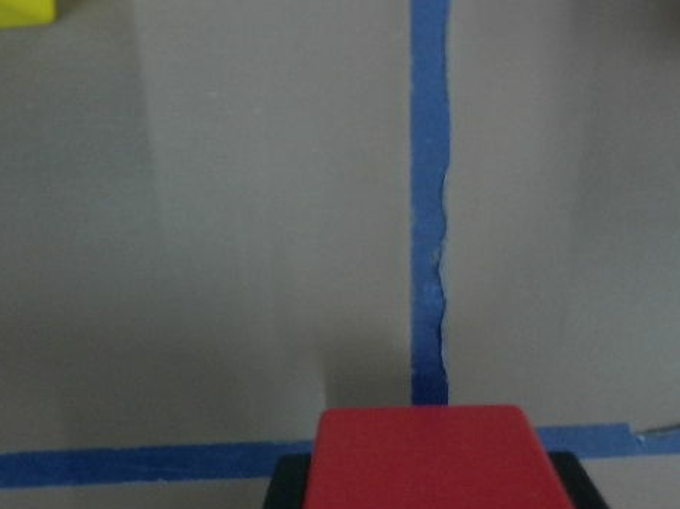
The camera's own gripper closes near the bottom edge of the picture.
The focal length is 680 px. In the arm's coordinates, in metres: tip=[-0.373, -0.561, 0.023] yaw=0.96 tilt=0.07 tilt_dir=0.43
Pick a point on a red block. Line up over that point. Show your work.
Red block: at (434, 500)
Spot straight below the gripper: (423, 489)
Gap right in the picture ≈ -0.002 m
Gap up in the picture ≈ 0.015 m
Picture right, in the arm's axes = (cos(yaw), sin(yaw)) = (cos(0.96), sin(0.96)) = (0.574, 0.819)
Picture up, in the arm's axes = (-sin(yaw), cos(yaw)) = (-0.819, 0.574)
Move = gap right · picture right + gap up · picture up = -0.002 · (0.574, 0.819) + 0.015 · (-0.819, 0.574) = (-0.013, 0.007) m
Target = tip + move = (-0.373, -0.561) + (-0.013, 0.007) = (-0.386, -0.554) m
Length of the move = √((-0.013)² + 0.007²) = 0.015 m
Lined up before moving (within 0.02 m)? 0.015 < 0.02, so yes
